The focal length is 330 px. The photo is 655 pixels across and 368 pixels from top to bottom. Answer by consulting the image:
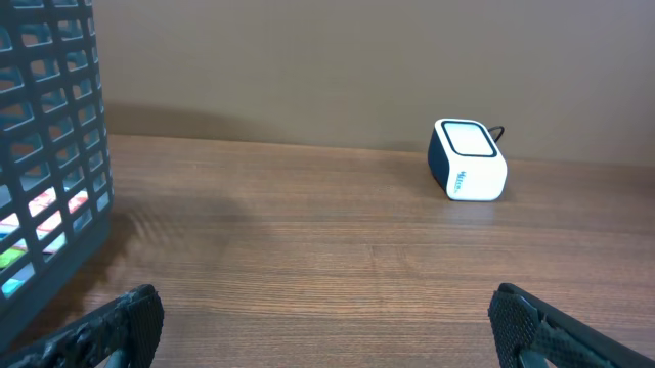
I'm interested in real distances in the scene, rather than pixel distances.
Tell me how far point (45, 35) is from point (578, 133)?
0.789m

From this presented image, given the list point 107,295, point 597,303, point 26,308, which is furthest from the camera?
point 597,303

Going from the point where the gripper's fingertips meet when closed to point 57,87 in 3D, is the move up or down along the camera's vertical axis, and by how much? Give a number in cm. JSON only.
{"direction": "up", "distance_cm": 10.8}

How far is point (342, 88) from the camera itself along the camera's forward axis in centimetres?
57.7

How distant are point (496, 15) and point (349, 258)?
456 mm

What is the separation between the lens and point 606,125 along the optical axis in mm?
625

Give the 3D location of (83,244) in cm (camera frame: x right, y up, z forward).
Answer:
(-23.5, -5.7, 31.4)

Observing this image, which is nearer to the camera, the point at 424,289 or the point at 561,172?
the point at 424,289

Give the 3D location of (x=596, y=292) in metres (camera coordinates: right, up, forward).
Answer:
(0.282, -0.114, 0.346)

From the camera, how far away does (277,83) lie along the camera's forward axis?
570 millimetres

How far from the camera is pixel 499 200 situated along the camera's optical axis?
500mm

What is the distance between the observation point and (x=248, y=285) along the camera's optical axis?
31.5cm

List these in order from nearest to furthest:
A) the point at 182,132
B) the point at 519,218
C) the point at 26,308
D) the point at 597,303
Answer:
the point at 26,308 < the point at 597,303 < the point at 519,218 < the point at 182,132

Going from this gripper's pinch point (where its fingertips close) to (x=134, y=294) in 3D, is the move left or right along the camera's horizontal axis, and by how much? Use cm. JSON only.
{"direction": "left", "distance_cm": 4.9}

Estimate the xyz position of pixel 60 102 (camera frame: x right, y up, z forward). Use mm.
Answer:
(-213, 65, 262)

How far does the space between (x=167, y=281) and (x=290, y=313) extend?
0.121 metres

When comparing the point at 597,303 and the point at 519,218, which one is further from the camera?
the point at 519,218

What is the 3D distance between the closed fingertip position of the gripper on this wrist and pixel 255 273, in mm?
252

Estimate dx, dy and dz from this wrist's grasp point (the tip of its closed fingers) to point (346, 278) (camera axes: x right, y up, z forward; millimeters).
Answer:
(19, -61, 239)

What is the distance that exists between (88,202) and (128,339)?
0.986ft

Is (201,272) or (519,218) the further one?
(519,218)

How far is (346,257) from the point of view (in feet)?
1.194

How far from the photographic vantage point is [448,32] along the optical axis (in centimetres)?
53.5

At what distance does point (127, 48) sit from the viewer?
1.755 feet

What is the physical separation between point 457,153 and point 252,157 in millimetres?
322

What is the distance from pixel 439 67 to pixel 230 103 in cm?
36.6

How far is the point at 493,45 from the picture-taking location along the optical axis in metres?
0.547
